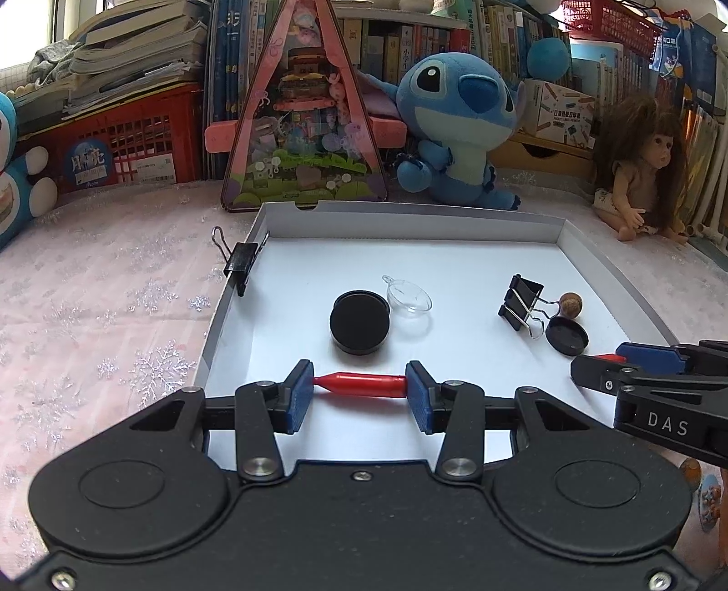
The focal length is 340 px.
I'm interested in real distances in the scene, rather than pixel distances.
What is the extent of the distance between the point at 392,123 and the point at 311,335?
0.888 ft

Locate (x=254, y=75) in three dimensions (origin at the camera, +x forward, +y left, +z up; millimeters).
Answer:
(272, 105, 206)

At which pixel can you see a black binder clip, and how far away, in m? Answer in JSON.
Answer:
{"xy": [523, 303], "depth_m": 0.204}

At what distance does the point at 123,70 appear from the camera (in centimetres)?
28.5

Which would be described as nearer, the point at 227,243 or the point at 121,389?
the point at 121,389

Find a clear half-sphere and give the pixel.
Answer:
[410,296]

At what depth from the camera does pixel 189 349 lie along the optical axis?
183mm

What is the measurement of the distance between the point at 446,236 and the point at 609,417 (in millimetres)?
211

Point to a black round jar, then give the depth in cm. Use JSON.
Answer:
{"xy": [360, 323], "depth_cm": 18.8}

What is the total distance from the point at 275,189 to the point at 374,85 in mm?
180

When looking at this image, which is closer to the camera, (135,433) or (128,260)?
(135,433)

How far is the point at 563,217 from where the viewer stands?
0.40 m

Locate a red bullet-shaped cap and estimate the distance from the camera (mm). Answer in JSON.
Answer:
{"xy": [362, 384], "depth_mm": 159}

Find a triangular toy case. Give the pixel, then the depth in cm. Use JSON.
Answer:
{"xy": [303, 118], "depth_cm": 32.2}

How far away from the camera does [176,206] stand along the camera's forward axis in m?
0.34

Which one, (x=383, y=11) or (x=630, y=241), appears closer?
(x=383, y=11)

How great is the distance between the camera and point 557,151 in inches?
18.00

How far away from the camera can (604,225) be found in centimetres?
40.9

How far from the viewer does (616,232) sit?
1.295 ft

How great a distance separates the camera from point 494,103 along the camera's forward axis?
0.31m

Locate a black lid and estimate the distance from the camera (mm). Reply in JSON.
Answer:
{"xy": [567, 335], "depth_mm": 208}

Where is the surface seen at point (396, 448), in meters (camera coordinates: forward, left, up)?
(0.147, -0.016, -0.076)
